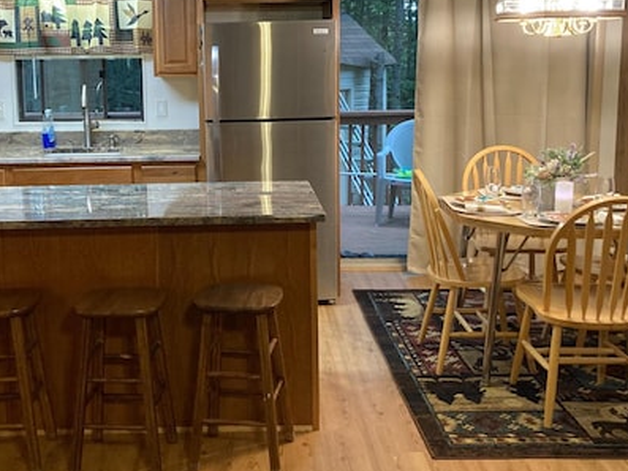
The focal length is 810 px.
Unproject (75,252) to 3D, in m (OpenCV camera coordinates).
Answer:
(-0.89, 0.06, 2.97)

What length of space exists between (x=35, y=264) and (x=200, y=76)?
6.90 ft

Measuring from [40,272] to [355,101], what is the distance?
10.8ft

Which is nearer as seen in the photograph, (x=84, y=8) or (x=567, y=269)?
(x=567, y=269)

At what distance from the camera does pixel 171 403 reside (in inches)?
122

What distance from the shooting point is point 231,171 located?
472 cm

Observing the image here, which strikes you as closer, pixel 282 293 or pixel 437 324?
pixel 282 293

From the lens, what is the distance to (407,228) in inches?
246

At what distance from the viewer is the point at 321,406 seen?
3.46 m

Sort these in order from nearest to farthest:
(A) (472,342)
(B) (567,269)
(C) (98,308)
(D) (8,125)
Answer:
(C) (98,308) < (B) (567,269) < (A) (472,342) < (D) (8,125)

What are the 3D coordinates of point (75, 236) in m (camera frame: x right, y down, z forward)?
(-0.89, 0.00, 2.96)

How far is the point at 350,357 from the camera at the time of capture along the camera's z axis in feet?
13.2

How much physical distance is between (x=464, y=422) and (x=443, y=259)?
84cm

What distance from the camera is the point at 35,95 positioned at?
17.3 ft

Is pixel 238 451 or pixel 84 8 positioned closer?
pixel 238 451

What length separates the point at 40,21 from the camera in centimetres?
497

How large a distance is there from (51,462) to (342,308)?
2.25m

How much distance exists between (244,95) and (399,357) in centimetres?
172

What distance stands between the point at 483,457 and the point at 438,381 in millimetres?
704

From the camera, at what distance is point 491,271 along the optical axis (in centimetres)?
401

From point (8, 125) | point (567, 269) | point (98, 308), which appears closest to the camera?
point (98, 308)

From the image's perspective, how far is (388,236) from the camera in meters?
6.14

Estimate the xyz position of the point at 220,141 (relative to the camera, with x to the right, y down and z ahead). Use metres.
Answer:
(-0.54, -0.55, 4.67)
